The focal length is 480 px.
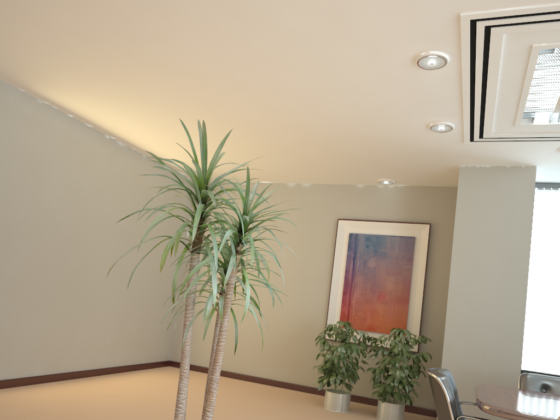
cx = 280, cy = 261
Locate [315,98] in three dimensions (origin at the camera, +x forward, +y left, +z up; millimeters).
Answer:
(4245, -315, 1436)

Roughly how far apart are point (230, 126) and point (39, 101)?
204cm

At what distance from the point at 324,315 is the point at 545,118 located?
3.77m

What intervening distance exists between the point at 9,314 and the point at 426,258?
197 inches

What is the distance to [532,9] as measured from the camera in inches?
107

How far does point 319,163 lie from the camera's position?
6.15m

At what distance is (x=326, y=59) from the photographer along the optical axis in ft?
11.7

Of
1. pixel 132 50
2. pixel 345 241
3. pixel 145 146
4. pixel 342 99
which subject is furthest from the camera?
pixel 345 241

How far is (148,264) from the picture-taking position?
7.05 meters

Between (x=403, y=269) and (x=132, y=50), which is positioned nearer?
(x=132, y=50)

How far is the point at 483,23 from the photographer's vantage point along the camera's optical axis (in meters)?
2.90

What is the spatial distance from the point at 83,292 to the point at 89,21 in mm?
3418

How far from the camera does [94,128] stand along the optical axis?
19.2 feet

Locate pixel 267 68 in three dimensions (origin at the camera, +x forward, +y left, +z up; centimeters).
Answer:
(381, 10, 152)

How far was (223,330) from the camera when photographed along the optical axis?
2247mm

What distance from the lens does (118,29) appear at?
3.49 metres

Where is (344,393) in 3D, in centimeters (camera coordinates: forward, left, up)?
(599, -80, -164)

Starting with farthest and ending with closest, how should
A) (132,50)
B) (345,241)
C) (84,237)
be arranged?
(345,241), (84,237), (132,50)

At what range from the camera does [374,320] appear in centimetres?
661

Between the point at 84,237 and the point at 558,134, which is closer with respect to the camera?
the point at 558,134

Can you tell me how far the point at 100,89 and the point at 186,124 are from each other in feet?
3.21

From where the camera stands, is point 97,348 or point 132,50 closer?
point 132,50

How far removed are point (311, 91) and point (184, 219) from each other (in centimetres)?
418
